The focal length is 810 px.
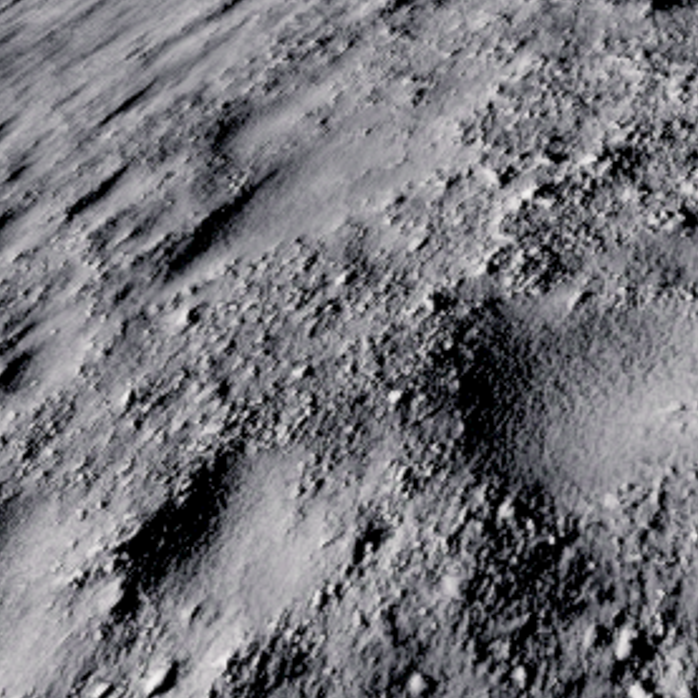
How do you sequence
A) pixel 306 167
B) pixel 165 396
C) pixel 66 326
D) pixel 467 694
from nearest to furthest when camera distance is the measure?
1. pixel 467 694
2. pixel 165 396
3. pixel 66 326
4. pixel 306 167

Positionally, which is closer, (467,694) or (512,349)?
(467,694)

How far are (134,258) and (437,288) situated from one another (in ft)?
7.52

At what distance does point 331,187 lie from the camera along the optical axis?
448 cm

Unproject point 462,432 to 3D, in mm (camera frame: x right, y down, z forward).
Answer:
(357, 271, 2544)

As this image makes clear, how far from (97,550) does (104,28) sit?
11.7 metres

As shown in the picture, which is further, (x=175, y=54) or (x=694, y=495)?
(x=175, y=54)

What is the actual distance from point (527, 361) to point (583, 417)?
355mm

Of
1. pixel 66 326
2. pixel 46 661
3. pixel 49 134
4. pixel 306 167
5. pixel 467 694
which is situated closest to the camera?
pixel 467 694

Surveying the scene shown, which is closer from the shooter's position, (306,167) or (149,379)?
(149,379)

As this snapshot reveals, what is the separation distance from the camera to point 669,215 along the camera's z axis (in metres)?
3.02

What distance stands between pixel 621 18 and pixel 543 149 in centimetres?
142

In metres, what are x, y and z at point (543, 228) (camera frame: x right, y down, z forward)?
(0.78, -0.48, 3.30)

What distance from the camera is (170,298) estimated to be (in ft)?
13.8

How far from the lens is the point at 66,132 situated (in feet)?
27.0

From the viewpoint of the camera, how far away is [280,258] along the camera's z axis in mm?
4045

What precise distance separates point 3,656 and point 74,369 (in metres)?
1.72

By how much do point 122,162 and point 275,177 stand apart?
7.21 feet

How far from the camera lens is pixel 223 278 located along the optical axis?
4131mm

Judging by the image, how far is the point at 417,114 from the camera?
4.81 m

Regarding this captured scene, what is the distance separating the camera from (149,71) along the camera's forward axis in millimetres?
8828

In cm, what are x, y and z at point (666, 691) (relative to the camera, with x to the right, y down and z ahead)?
(67, 73, 165)

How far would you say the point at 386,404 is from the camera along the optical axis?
280 centimetres
